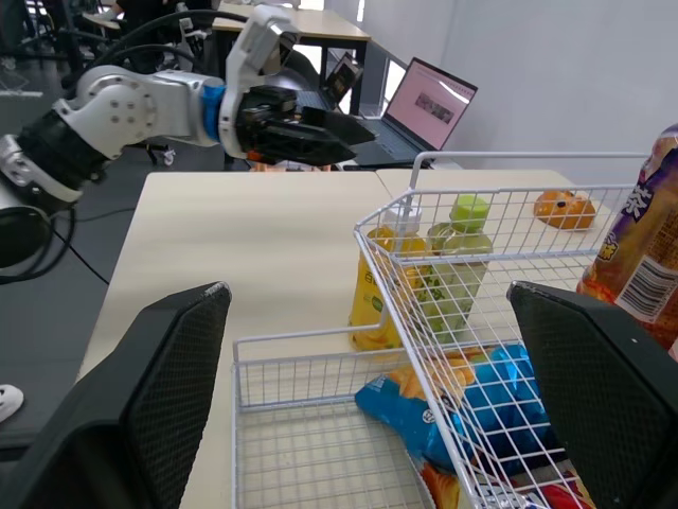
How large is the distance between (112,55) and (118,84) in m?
0.062

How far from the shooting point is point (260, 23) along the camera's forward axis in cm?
32.4

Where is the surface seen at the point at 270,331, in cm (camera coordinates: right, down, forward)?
(-7.2, 7.6, 44.0)

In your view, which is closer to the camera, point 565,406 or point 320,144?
point 565,406

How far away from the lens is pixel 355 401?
1.260 feet

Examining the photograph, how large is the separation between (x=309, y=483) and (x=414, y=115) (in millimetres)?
1020

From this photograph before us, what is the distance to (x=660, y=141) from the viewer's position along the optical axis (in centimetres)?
22.2

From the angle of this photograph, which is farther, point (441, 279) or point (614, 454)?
point (441, 279)

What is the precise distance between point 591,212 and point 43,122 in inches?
28.96

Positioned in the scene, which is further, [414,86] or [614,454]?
[414,86]

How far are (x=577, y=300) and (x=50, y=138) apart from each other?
0.388 meters

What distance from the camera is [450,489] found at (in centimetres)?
26.5

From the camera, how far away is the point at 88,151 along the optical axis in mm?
343

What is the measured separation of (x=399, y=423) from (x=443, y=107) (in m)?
0.936

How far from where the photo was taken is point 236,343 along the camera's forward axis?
1.071 feet

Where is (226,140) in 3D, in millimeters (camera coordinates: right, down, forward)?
(-100, -106, 366)

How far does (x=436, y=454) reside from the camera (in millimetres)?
280

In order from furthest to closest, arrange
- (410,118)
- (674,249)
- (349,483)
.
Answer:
(410,118) > (349,483) > (674,249)

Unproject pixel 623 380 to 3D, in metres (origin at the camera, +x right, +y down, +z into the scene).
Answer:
(0.045, 0.019, 0.064)

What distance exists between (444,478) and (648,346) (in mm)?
243

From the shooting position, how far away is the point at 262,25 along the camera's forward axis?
12.74 inches

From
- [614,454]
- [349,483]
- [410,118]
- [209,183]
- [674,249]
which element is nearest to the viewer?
[614,454]

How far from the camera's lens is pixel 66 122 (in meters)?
0.331
